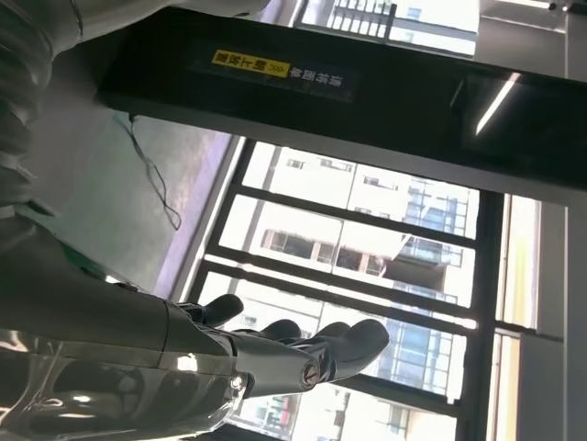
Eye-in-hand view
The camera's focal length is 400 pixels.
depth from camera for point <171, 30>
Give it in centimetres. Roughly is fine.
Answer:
approx. 51 centimetres
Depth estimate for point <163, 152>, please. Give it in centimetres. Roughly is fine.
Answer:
approx. 77 centimetres
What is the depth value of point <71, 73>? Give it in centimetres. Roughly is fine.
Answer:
approx. 43 centimetres
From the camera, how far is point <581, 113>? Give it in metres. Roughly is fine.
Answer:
approx. 0.44 metres
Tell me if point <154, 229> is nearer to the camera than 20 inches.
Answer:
no
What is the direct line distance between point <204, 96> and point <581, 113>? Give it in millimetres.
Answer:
approx. 435 millimetres
